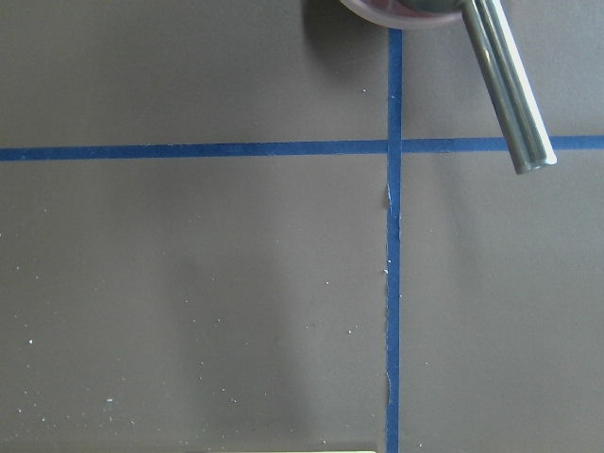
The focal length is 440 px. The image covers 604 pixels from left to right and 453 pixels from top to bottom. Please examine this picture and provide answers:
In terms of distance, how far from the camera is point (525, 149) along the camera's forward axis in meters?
0.21

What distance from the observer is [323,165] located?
0.33 meters

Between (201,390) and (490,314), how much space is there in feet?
0.78

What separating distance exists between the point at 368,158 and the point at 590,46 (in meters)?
0.18

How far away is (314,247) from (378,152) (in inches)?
3.47

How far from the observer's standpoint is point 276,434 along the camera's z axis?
0.36 m

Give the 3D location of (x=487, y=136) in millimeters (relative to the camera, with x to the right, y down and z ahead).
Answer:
(138, -66, 327)

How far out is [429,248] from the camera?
337 millimetres

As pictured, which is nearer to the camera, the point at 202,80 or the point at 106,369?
the point at 202,80

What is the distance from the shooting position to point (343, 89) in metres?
0.33

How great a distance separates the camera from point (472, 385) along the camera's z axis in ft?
1.14

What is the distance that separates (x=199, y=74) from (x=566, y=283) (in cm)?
32.3

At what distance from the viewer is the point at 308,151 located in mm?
333

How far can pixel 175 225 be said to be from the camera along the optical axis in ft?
1.13

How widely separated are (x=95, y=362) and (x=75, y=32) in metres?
0.26

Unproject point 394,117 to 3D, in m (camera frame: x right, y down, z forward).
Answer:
(0.068, -0.081, 0.328)

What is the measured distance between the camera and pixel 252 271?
1.132 ft

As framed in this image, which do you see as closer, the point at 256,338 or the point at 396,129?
the point at 396,129

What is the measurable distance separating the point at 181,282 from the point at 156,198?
0.07 meters

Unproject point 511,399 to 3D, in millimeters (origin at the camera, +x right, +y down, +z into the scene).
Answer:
(165, 139, 346)
